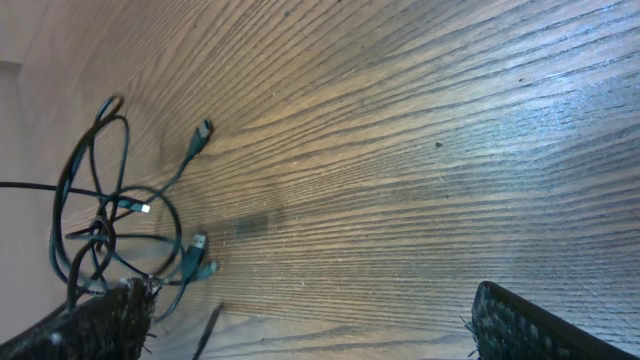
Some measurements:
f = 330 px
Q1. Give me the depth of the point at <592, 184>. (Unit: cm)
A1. about 13.7 cm

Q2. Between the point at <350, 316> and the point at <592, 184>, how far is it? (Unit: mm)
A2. about 158 mm

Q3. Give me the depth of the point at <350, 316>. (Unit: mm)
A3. about 224 mm

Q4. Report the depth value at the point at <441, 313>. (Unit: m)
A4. about 0.184 m

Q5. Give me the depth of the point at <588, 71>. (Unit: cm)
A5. about 13.5 cm

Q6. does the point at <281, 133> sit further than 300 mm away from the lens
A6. no

